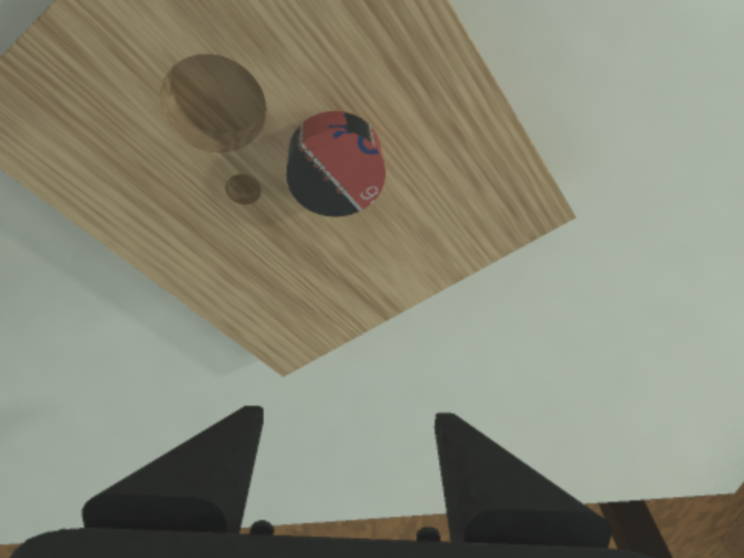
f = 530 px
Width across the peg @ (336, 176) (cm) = 3.1
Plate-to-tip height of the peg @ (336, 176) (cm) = 1.4
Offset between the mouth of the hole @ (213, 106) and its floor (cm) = 1.6
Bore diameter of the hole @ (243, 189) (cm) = 1.3
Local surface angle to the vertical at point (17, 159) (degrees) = 90
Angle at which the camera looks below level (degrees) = 48
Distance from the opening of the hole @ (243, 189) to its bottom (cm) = 0.8
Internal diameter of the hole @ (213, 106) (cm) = 3.2
